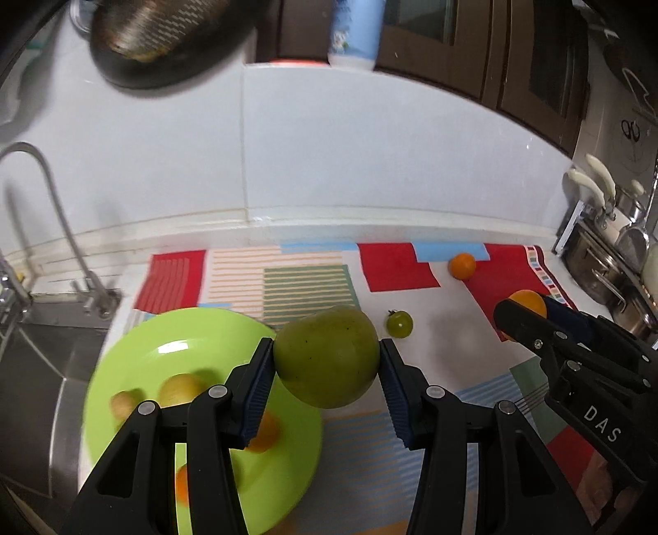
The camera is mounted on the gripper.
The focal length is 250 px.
Question: Please give distance of the green apple near [326, 356] from pixel [451, 480]. Tell me briefly.
Answer: Best guess: 66 millimeters.

Question: I'd like the distance from the camera to the green apple near [326, 356]. Tell me briefly.
Answer: I'd estimate 96 millimeters.

Question: Work out whether pixel [123, 173] or the lime plate near [136, 362] is the more distant one. Tell me briefly.
Answer: Pixel [123, 173], by depth.

Question: Is the camera closer to pixel [437, 185] than to pixel [185, 97]? Write 1 for yes and 0 for no.
Answer: 0

Question: How far into the scene is pixel [426, 312], counting from the camera? Tell me briefly.
Answer: Estimated at 288 millimeters.

Question: Which of pixel [451, 480] and pixel [323, 238] is at the greater distance from the camera? Tell me briefly.
Answer: Pixel [323, 238], by depth.

Question: In the actual world, pixel [437, 185] is how far from the lime plate near [136, 362]? Tell me briefly.
Answer: Approximately 445 millimeters.

